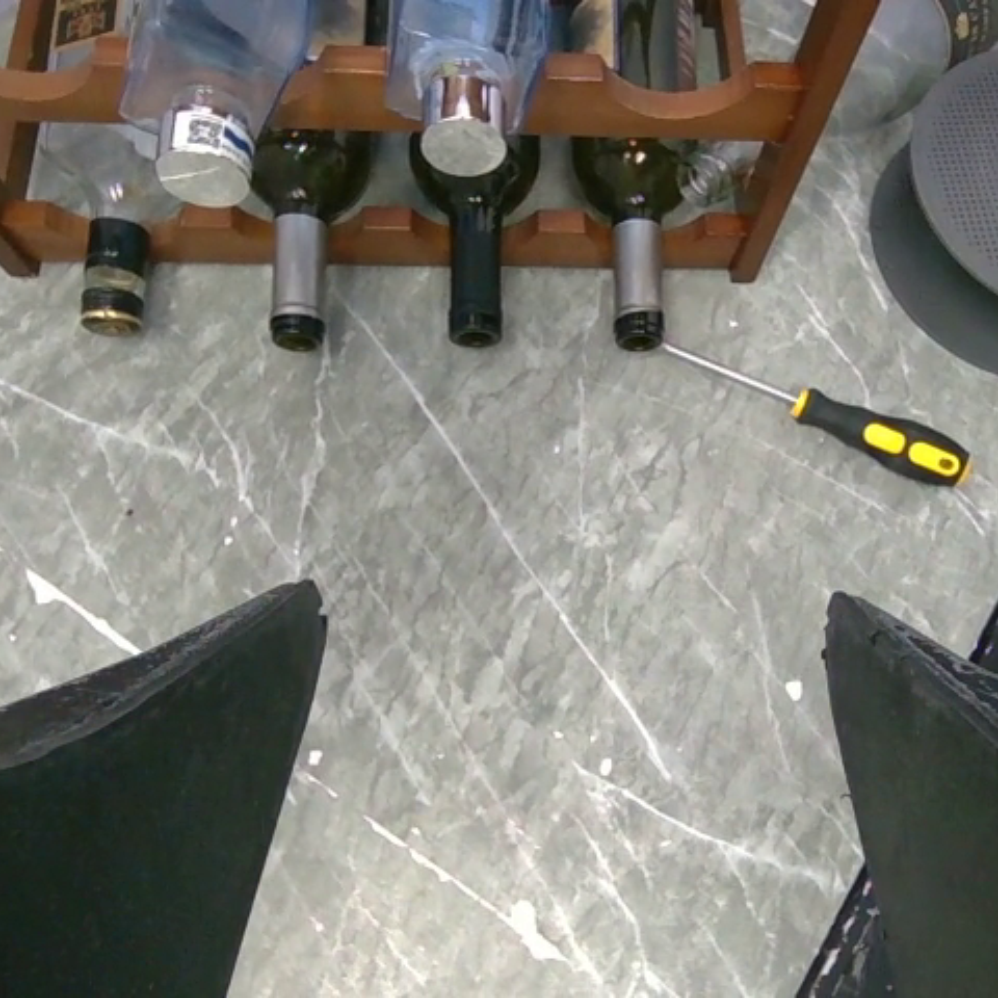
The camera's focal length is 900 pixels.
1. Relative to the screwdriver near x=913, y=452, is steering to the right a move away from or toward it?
toward
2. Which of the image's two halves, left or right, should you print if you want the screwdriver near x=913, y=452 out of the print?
left
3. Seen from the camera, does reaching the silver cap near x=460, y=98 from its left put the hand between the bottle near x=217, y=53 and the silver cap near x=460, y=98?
yes
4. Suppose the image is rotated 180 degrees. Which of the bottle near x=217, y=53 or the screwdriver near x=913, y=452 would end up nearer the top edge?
the screwdriver
